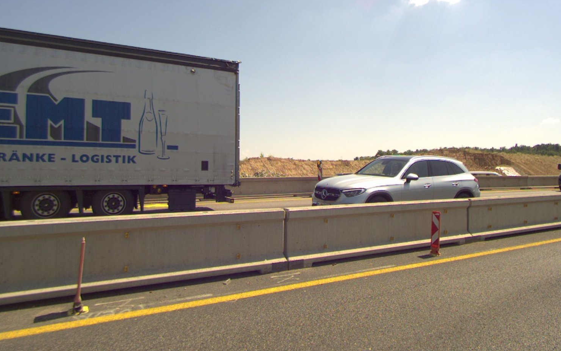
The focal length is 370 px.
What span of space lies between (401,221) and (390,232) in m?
0.32

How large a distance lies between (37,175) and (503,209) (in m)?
9.80

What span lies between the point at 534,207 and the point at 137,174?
9.16 metres

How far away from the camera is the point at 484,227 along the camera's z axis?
7.40 m

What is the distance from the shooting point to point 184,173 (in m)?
9.29

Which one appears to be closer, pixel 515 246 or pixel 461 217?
pixel 515 246

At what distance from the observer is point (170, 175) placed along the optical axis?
9.09m

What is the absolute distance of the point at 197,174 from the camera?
9.36 metres

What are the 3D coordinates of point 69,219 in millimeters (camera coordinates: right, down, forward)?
(-2199, 443, 3967)

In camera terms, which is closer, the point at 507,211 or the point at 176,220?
the point at 176,220

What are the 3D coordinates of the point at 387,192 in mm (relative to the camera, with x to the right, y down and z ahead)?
(2358, 371, 8259)

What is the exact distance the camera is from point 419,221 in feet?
21.4

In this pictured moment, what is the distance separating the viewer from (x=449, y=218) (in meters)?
6.95

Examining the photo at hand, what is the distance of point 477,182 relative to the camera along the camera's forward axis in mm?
9652

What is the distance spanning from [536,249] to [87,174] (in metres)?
8.98

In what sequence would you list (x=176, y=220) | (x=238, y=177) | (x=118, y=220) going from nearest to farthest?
(x=118, y=220)
(x=176, y=220)
(x=238, y=177)

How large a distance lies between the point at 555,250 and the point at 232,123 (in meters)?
7.27

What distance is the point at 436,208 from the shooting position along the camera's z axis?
6.36 m

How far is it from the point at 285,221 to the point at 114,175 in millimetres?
5129

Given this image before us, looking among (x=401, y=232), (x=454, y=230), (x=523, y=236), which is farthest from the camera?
(x=523, y=236)

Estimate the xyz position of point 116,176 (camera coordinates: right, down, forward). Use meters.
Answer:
(-3.72, 0.02, 8.59)

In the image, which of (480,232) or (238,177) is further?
(238,177)

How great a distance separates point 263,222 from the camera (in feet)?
16.6
